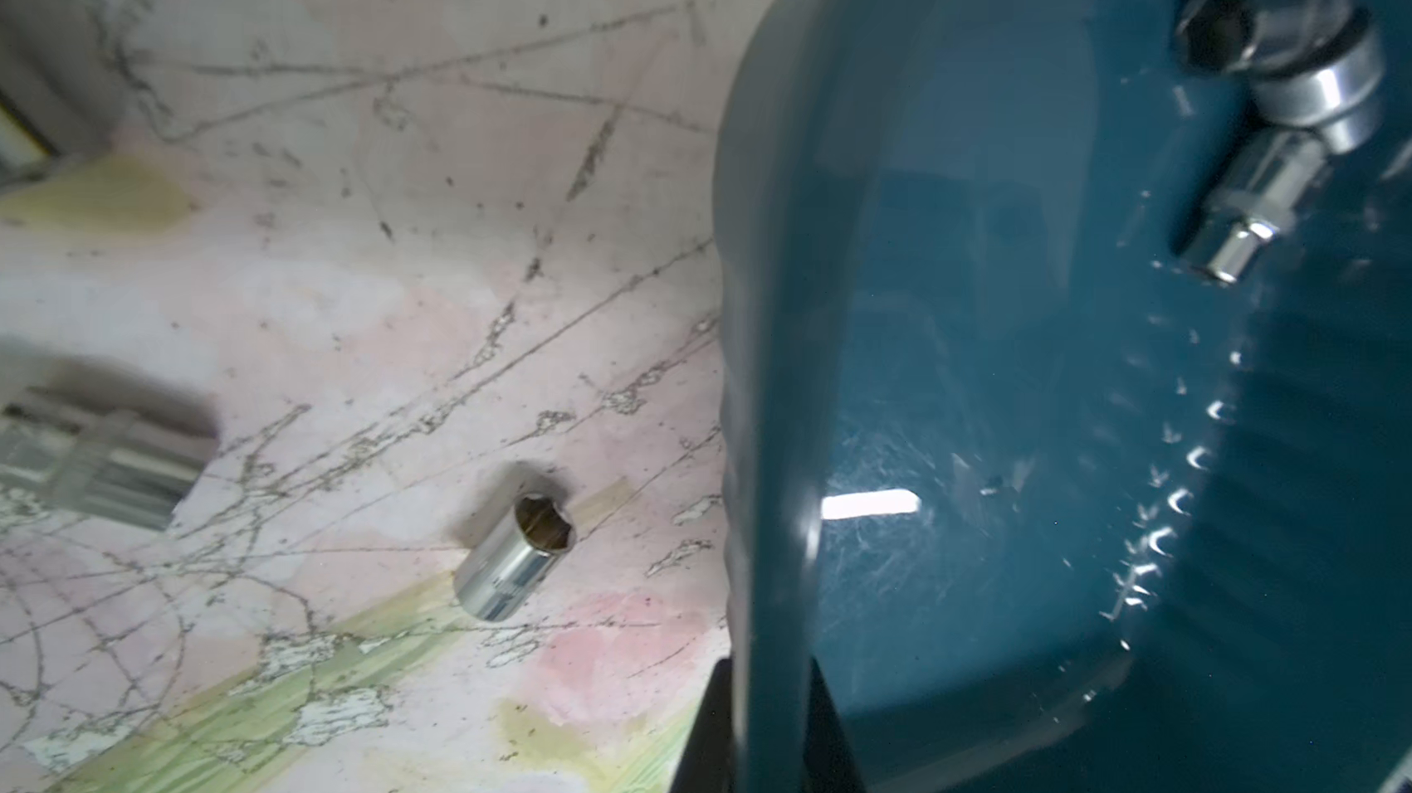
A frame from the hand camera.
A grasp on the dull grey socket at 529,540 requires a jaw opening of about 16 mm.
The camera's distance to the dull grey socket at 529,540 comes out to 128 mm.
